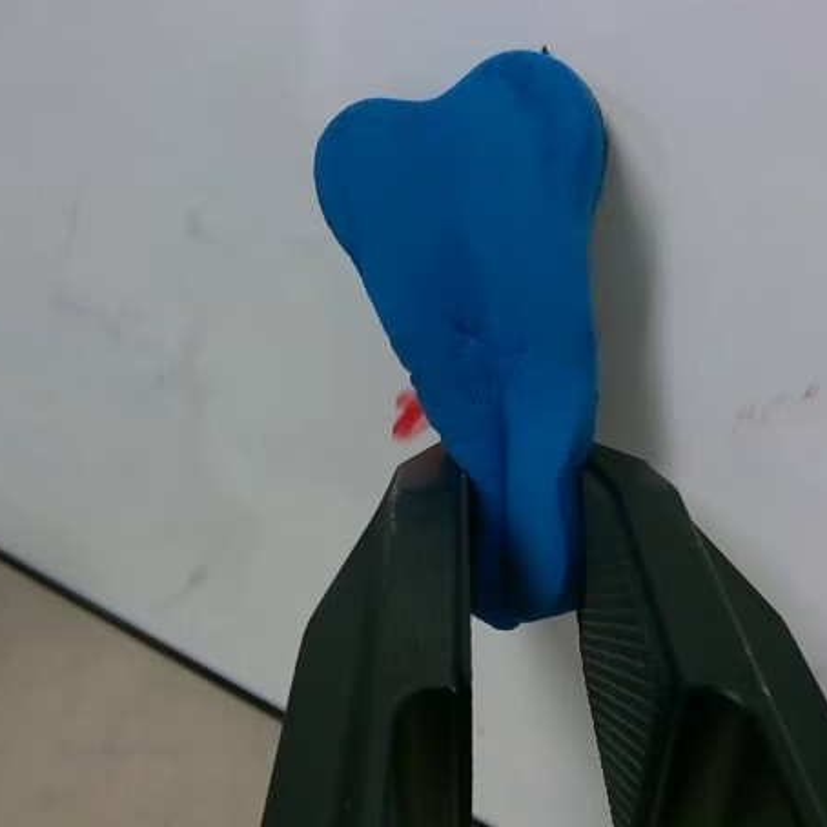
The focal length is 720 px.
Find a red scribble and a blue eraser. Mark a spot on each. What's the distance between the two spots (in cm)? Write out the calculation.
Red scribble: pixel (410, 430), depth ≈ 11.6 cm
Blue eraser: pixel (459, 197), depth ≈ 8.9 cm
Gap in the image plane ≈ 3.1 cm
Depth gap = 11.6 − 8.9 = 2.7 cm
Total distance = √(gap in the image plane² + depth gap²) = √(3.1² + 2.7²) = 4.1 cm
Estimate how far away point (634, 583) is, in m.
0.069
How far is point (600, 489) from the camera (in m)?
0.083
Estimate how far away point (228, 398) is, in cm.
13.0
